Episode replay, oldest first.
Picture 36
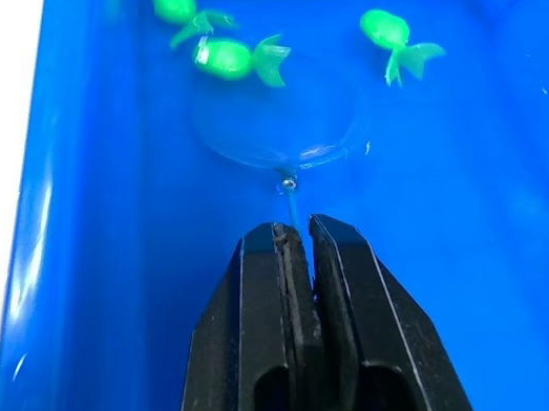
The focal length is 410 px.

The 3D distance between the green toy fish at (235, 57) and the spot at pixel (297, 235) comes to one hundred ten millimetres.
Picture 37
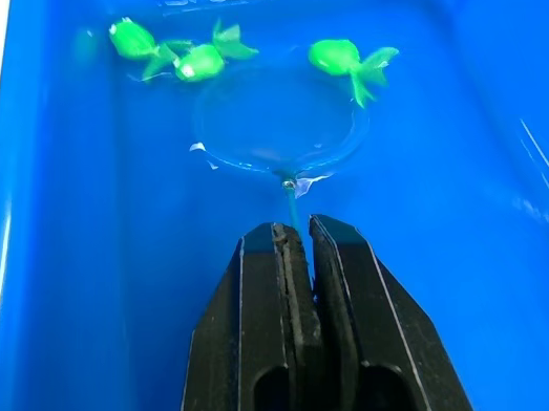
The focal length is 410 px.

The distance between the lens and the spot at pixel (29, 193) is eighty-seven millimetres.
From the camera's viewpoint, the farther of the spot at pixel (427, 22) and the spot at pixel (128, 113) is the spot at pixel (427, 22).
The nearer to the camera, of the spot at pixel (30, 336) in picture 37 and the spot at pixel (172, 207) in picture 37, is the spot at pixel (30, 336) in picture 37.
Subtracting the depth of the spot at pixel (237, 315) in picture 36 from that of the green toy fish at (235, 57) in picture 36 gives one hundred five millimetres.
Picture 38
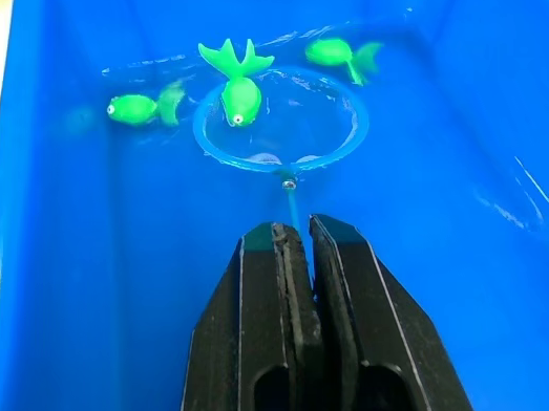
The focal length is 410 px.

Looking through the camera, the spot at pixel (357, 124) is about one hundred seventy-two millimetres away.
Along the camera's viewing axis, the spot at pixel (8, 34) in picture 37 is one hundred four millimetres out.
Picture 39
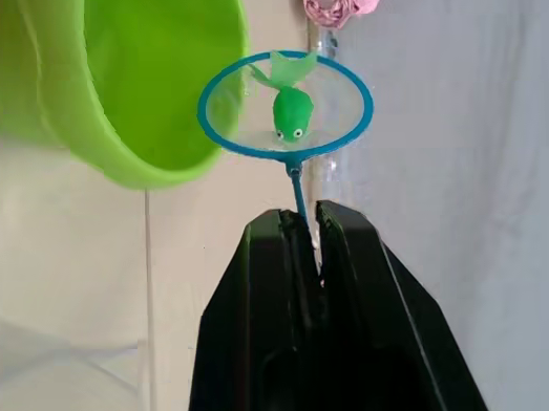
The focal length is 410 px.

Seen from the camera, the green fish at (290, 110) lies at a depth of one hundred seventy-four millimetres.
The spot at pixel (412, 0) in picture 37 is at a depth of two hundred thirteen millimetres.
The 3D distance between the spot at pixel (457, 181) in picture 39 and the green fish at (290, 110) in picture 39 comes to four hundred ninety-seven millimetres.
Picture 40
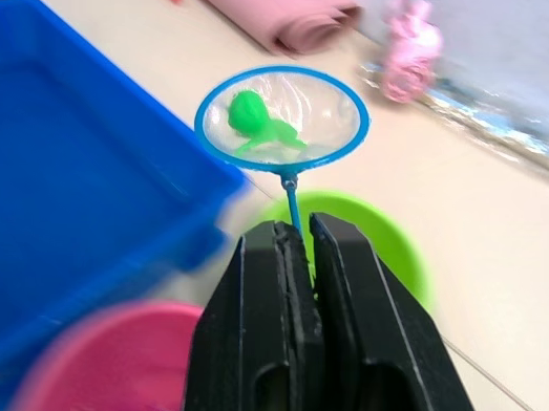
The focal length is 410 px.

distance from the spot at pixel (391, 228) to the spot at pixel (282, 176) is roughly one hundred fifty-five millimetres
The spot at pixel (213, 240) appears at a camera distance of two hundred ninety-nine millimetres.
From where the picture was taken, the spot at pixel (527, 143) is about five hundred thirty-five millimetres away.
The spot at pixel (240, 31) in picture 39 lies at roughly two hundred fourteen millimetres from the camera.
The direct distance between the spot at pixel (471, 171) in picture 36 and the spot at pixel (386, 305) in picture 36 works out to one hundred thirty-seven millimetres.
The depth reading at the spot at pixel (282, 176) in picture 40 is one hundred seventy-seven millimetres.
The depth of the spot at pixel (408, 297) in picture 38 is sixty-six millimetres.
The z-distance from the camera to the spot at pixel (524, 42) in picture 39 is five hundred thirty-two millimetres.
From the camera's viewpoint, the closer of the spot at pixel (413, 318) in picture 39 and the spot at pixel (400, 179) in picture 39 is the spot at pixel (413, 318) in picture 39.
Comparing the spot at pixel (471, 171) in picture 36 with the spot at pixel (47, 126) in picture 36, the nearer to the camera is the spot at pixel (47, 126) in picture 36.
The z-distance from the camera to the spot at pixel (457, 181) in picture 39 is five hundred ninety-nine millimetres.
